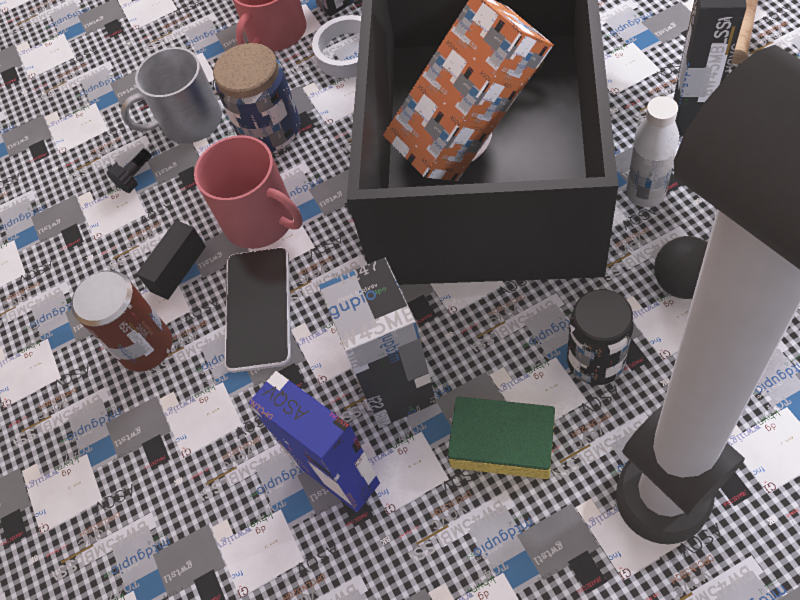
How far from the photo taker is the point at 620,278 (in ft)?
3.100

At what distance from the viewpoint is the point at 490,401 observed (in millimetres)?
857

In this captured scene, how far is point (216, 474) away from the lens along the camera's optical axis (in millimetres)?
897

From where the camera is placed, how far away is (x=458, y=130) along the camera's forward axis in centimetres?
91.9

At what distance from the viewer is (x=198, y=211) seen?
42.13 inches

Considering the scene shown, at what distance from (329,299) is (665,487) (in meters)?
0.325

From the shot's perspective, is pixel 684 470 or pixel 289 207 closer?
pixel 684 470

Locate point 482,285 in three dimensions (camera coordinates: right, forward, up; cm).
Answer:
(9.3, 96.4, 1.6)

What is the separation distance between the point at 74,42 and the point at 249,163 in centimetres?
43.0

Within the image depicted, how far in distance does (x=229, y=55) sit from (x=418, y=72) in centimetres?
25.1

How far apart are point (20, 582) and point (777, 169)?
0.833 meters

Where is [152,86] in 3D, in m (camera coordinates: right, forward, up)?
(-0.323, 1.113, 0.279)

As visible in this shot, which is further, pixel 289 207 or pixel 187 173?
pixel 187 173

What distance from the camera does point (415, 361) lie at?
801 millimetres

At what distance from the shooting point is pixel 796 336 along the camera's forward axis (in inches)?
34.83

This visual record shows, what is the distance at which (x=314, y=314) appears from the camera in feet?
3.199

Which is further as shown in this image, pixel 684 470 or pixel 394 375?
pixel 394 375

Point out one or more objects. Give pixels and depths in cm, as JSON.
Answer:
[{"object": "block", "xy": [171, 259], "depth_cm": 98.8}]
